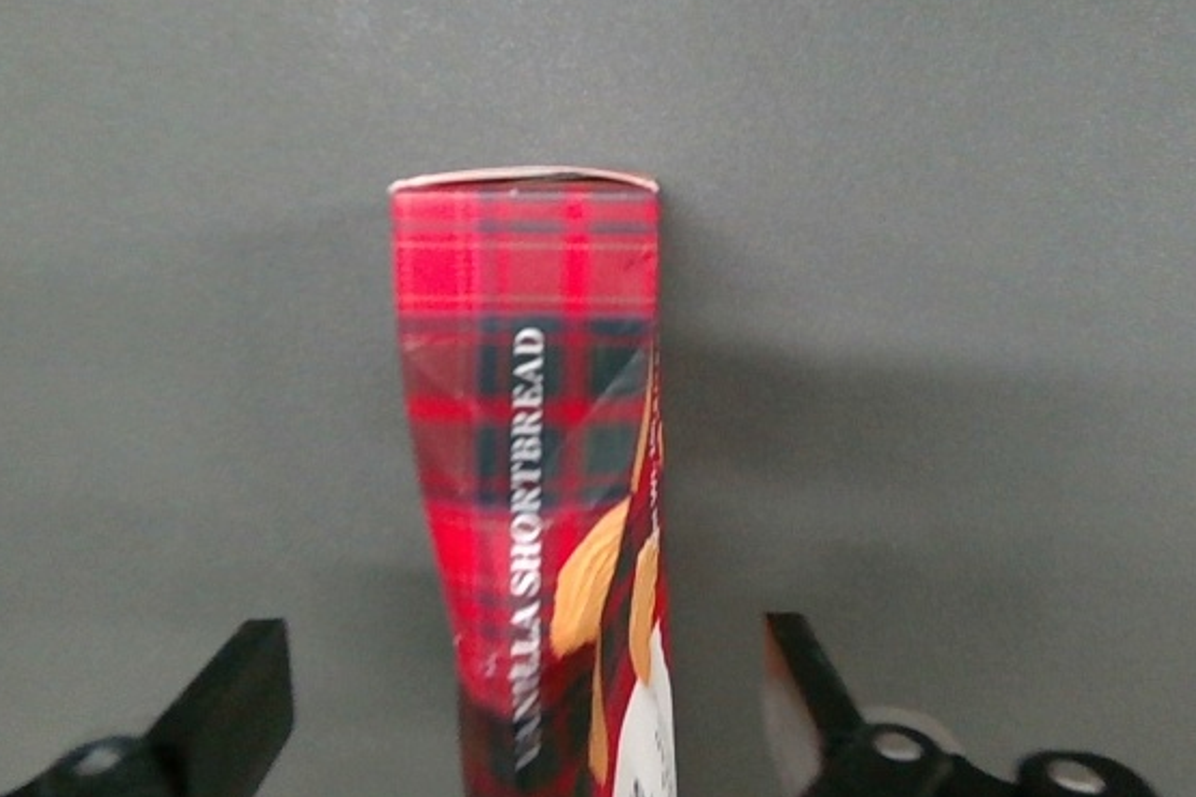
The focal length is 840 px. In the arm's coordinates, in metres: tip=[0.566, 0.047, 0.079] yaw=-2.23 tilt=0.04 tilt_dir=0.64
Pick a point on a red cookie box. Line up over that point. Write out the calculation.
Red cookie box: at (533, 539)
Where the gripper would land: (519, 623)
Gap right in the picture ~ 0.007 m
Gap up in the picture ~ 0.029 m
Picture right, in the arm's axes = (cos(yaw), sin(yaw)) = (cos(-2.23), sin(-2.23)) = (-0.612, -0.790)
Picture up, in the arm's axes = (-sin(yaw), cos(yaw)) = (0.790, -0.612)
Move = gap right * picture right + gap up * picture up = 0.007 * (-0.612, -0.790) + 0.029 * (0.790, -0.612) = (0.019, -0.023) m
Target = tip + move = (0.566, 0.047) + (0.019, -0.023) = (0.585, 0.024) m
Distance to move = sqrt(0.019**2 + (-0.023)**2) = 0.030 m
Lined up already (within 0.02 m)? 0.030 >= 0.02, so no
